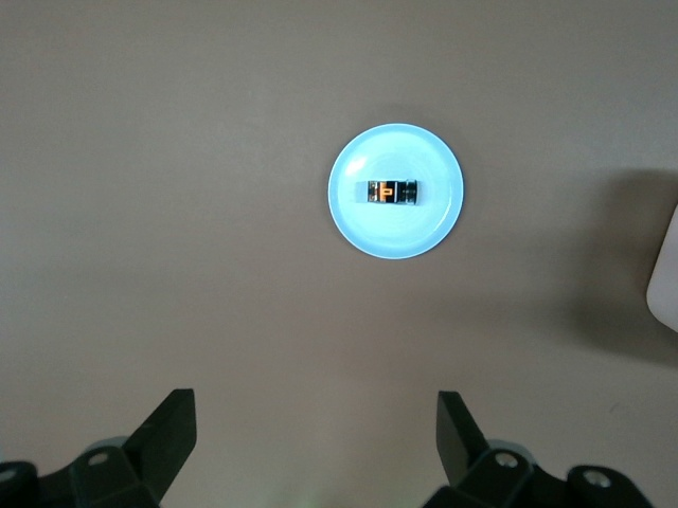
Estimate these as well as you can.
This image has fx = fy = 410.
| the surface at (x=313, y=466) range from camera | 27 in |
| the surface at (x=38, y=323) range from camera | 28 in |
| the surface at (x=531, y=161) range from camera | 22 in |
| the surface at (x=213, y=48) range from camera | 23 in |
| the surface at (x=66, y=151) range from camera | 25 in |
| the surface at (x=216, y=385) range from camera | 27 in |
